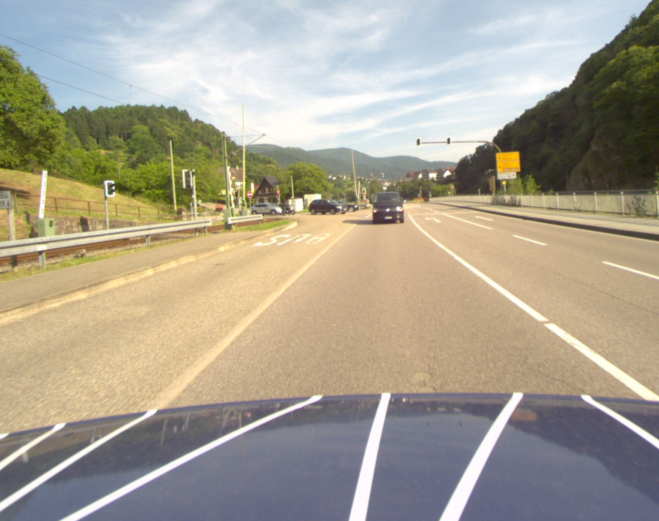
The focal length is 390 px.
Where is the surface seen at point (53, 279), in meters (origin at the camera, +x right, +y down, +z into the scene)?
(-5.86, 0.30, 9.67)

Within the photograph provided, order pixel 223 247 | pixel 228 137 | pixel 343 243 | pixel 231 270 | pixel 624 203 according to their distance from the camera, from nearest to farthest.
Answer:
pixel 231 270
pixel 223 247
pixel 343 243
pixel 624 203
pixel 228 137

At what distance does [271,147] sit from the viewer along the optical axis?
3283cm

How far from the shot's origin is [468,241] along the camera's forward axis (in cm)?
1381

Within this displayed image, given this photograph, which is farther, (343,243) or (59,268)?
(343,243)

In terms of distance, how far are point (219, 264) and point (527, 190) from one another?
31883mm

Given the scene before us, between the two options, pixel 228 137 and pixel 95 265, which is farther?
pixel 228 137

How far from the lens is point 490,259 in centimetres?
981

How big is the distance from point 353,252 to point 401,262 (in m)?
2.60

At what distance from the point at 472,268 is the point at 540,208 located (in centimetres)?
2187

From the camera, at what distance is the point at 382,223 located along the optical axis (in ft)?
79.9

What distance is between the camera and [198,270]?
1059 cm

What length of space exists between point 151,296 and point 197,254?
14.6 feet

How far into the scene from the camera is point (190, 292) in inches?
321

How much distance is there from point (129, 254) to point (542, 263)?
12166 mm

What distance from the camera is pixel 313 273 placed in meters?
9.30

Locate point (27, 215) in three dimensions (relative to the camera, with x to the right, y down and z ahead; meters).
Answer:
(-13.79, -2.28, 20.41)

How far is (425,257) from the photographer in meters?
10.7

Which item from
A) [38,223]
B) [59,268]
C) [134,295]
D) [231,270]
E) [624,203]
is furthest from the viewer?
[38,223]

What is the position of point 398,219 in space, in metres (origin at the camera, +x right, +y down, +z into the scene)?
(4.46, -2.56, 24.10)

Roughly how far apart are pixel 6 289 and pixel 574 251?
13.3m

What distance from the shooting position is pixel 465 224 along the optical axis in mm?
21120

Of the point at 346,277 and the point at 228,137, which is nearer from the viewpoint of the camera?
the point at 346,277
